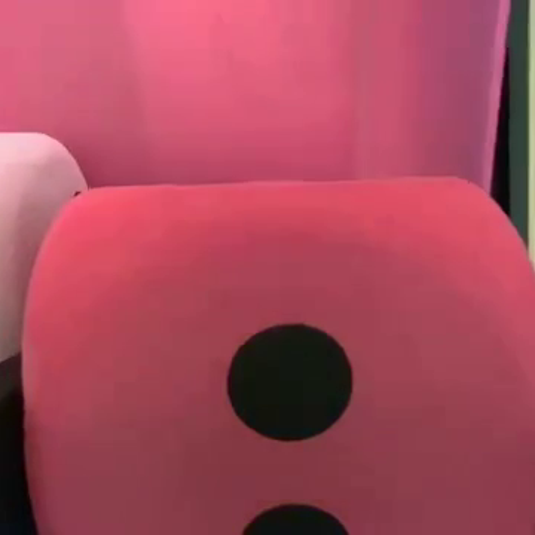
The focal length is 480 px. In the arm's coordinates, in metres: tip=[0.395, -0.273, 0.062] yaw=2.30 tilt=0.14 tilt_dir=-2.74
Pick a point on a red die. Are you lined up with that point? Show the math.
Red die: at (293, 357)
Where the gripper would land: (276, 347)
Offset right in the picture ≈ -0.003 m
Offset up in the picture ≈ 0.016 m (as if seen from straight overhead; perspective puts the point's pixel below the landing spot)
Picture right, in the arm's axes = (cos(yaw), sin(yaw)) = (cos(2.30), sin(2.30)) = (-0.666, 0.746)
Picture up, in the arm's axes = (-sin(yaw), cos(yaw)) = (-0.746, -0.666)
Move = offset right × picture right + offset up × picture up = -0.003 × (-0.666, 0.746) + 0.016 × (-0.746, -0.666) = (-0.010, -0.013) m
Goal = tip + move = (0.395, -0.273) + (-0.010, -0.013) = (0.385, -0.286) m
Length of the move = √((-0.010)² + (-0.013)²) = 0.016 m
Lined up (within 0.02 m)? 0.016 < 0.02, so yes
